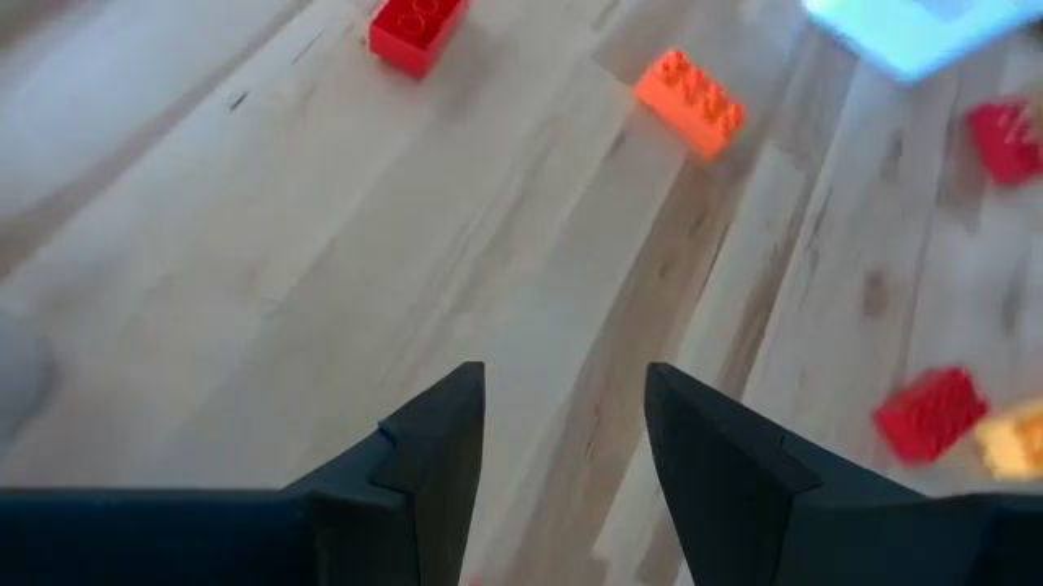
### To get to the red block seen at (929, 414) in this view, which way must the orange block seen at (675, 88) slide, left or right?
right

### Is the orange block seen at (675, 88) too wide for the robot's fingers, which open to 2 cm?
yes

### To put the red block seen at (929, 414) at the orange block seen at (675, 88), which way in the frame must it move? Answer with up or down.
up

